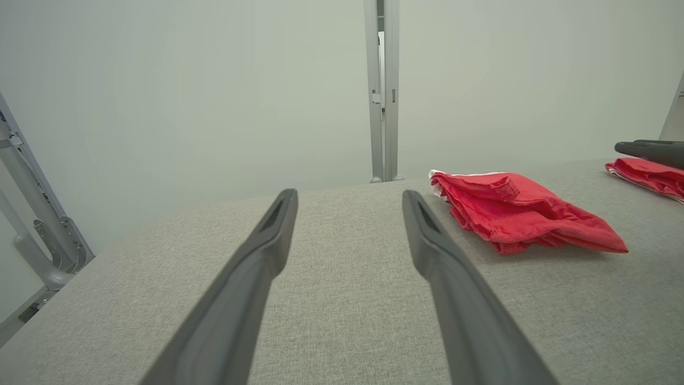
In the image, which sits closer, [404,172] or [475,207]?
[475,207]

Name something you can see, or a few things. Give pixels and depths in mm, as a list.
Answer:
- garment (513, 208): 298 mm

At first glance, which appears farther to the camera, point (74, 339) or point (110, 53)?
point (110, 53)

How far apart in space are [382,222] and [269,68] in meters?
0.526

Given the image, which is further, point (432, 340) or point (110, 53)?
point (110, 53)

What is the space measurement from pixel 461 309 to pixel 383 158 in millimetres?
753

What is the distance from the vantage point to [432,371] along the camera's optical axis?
19.6 cm

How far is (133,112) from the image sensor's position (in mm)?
688

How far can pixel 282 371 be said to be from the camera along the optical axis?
20.7 cm

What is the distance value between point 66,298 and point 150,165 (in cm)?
52.7

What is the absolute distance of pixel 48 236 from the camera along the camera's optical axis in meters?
0.782

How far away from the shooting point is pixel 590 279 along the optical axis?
0.818 feet

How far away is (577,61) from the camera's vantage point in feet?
2.331

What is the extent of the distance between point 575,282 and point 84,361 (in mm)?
474

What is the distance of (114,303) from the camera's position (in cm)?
28.7

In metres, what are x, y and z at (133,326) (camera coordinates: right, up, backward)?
(-0.210, -0.145, -0.256)

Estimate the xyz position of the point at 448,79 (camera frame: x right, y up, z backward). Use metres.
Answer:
(0.293, 0.283, -0.706)

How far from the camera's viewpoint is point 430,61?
2.244 ft
